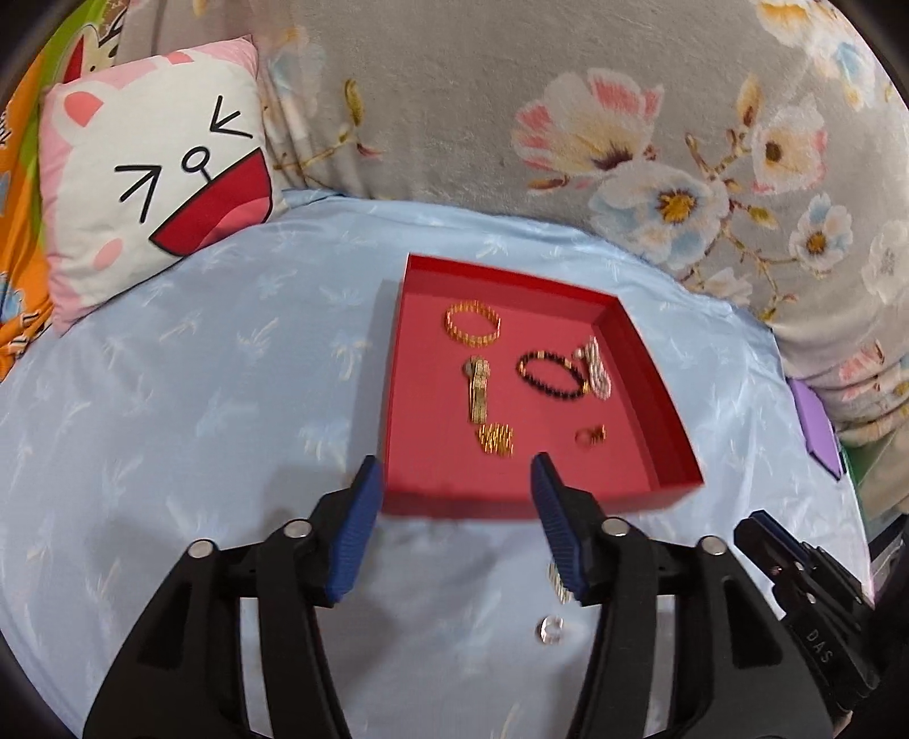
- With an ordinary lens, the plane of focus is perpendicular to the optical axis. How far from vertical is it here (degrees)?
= 46
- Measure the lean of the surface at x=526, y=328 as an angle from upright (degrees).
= 88
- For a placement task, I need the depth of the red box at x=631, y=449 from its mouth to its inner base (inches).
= 2
